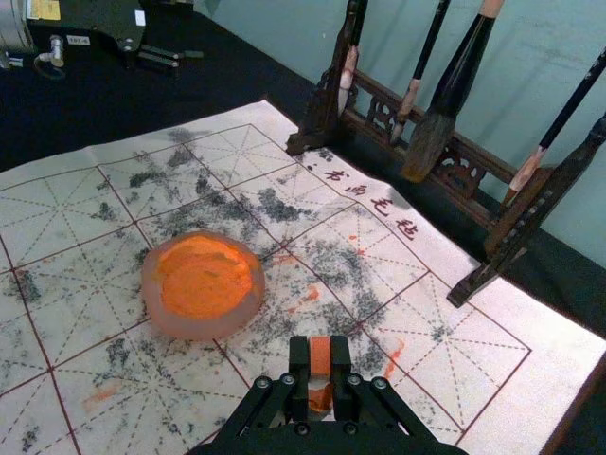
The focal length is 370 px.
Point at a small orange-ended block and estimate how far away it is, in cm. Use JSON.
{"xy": [318, 343], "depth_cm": 16.2}
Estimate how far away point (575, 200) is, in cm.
37.8
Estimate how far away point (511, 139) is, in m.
0.408
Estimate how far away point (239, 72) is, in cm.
60.2
